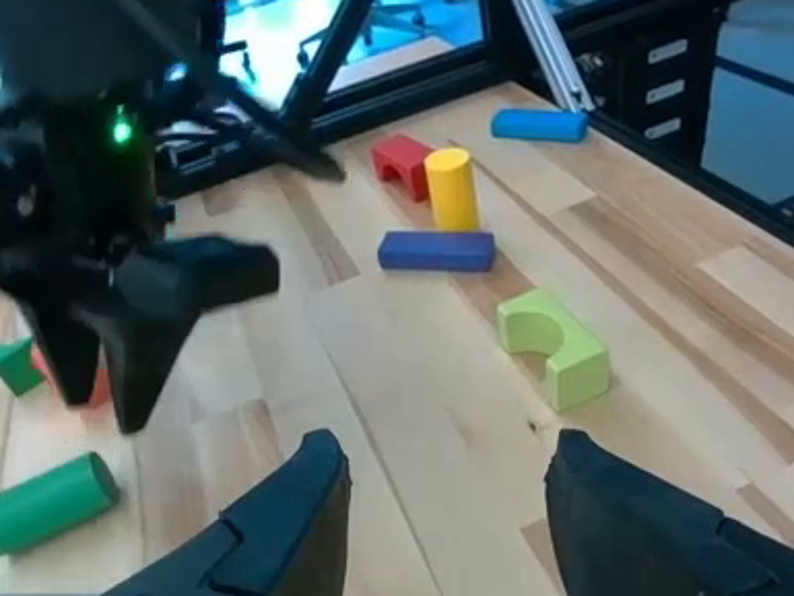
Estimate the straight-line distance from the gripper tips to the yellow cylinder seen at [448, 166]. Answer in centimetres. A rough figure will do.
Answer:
35 centimetres
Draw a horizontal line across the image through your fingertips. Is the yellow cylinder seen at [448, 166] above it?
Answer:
Yes
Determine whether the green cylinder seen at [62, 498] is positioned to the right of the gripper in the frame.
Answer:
No
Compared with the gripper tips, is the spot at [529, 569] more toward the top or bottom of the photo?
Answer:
Bottom
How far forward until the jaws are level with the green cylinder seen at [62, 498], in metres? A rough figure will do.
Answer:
0.18 metres
